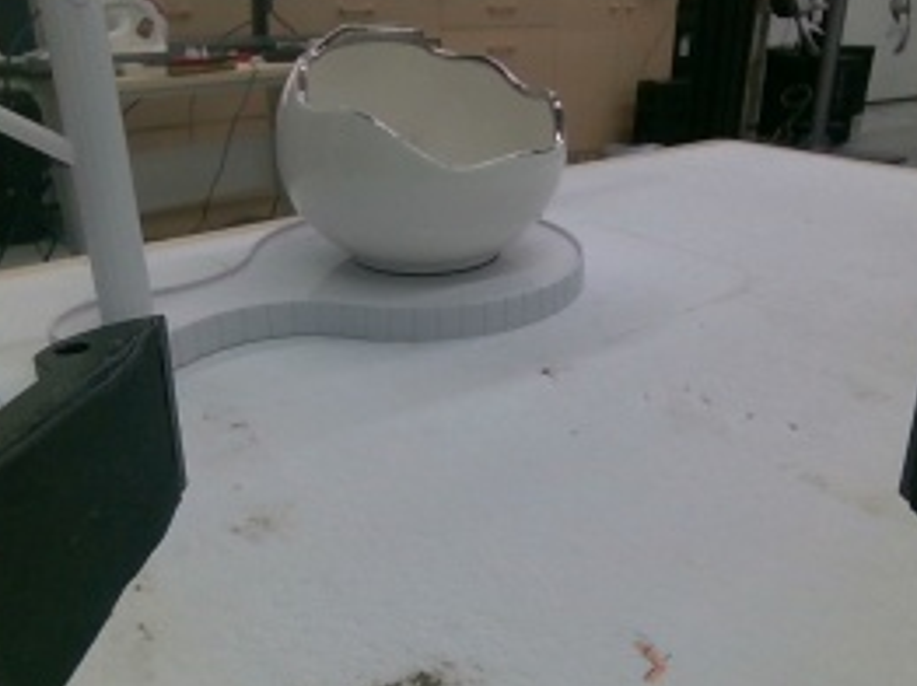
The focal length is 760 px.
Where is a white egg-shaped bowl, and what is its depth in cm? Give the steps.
Location: (435, 176)
Edges: (281, 107), (543, 204)
Size in the image = √((543 − 281)² + (204 − 107)²) = 279 px
Physical size ≈ 12.2 cm
Distance = focal length × physical size / size in the image = 760 × 12.2 / 279 = 33.2 cm
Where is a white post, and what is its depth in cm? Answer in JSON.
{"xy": [71, 12], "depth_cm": 25.1}
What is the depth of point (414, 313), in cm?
31.6
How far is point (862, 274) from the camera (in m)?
0.396
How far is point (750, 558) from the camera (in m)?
0.196
